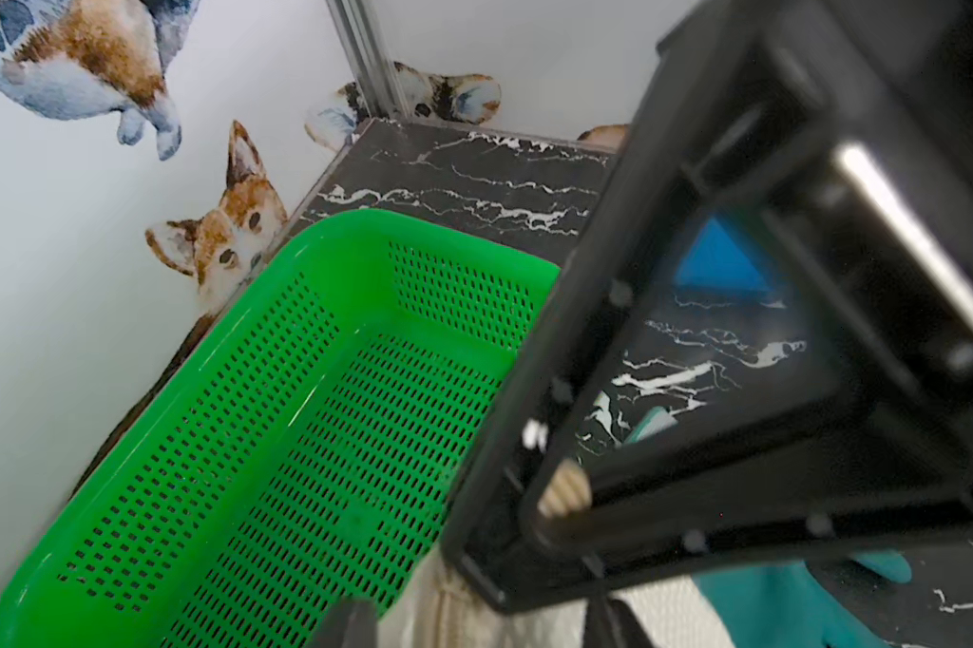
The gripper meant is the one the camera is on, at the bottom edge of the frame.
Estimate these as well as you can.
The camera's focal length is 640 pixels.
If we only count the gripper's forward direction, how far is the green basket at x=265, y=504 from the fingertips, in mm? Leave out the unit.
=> 292
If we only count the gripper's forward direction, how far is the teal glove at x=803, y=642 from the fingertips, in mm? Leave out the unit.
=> 168
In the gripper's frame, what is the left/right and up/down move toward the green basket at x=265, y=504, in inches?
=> left 6, down 11
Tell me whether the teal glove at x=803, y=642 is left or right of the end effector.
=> right
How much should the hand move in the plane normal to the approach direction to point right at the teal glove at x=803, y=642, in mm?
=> right 180, down 247
